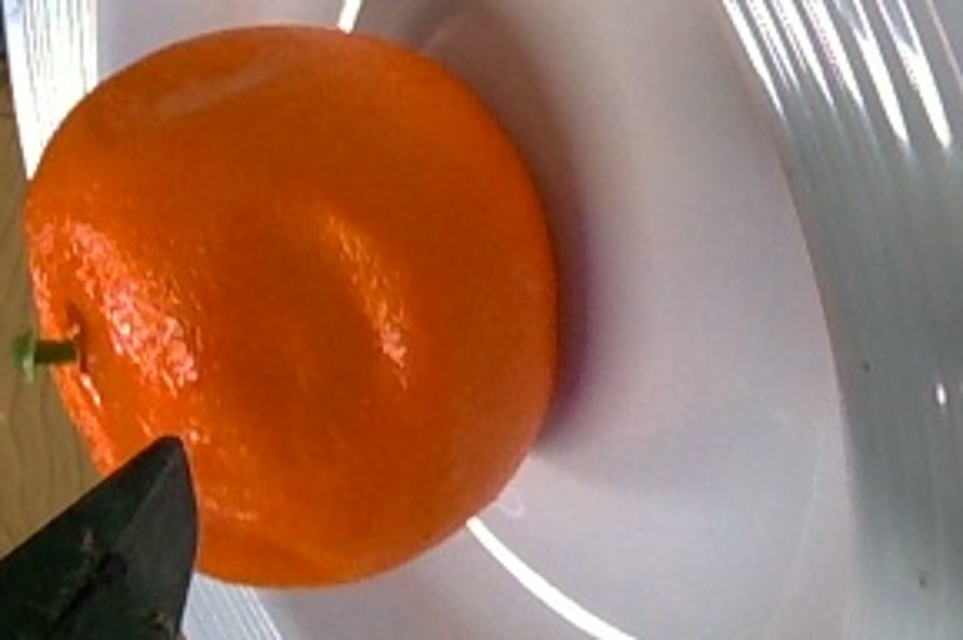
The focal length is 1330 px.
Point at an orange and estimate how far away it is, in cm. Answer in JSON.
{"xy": [291, 268], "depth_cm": 15.0}
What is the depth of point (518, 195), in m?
0.167
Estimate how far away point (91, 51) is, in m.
0.219
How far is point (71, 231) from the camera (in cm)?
15.8
